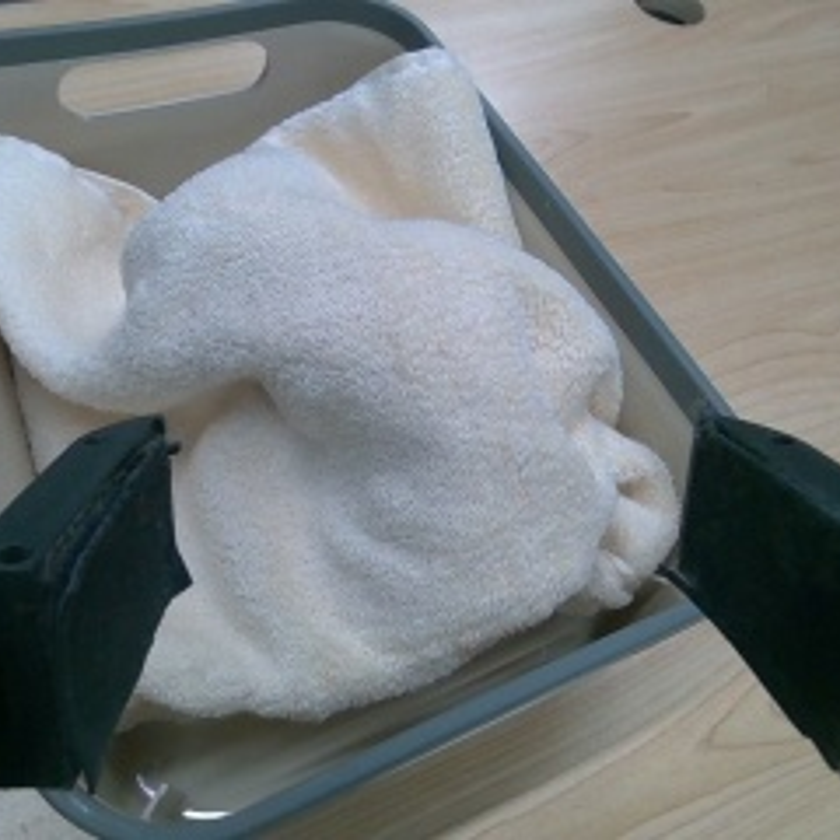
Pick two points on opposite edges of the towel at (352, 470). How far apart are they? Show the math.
Actual size ≈ 15.0 cm
Edge pixels: (226, 159), (437, 678)
Apparent size = √((437 - 226)² + (678 - 159)²) = 560 px
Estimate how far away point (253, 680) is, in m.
0.18
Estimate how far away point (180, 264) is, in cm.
19.7
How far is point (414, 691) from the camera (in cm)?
20.7
